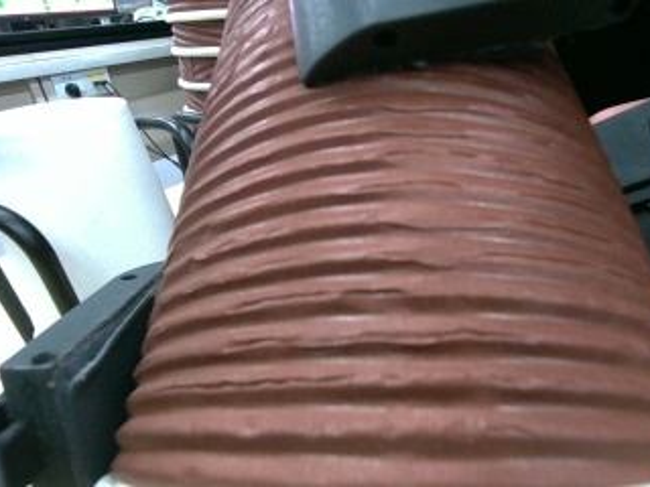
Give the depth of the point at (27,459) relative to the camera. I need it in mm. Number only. 68
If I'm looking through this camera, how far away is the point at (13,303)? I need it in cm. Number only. 19.3
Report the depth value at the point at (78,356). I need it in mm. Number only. 72
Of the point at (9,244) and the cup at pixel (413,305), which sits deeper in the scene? point at (9,244)
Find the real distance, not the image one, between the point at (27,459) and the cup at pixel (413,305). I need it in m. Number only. 0.064
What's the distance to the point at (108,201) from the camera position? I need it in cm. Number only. 16.3
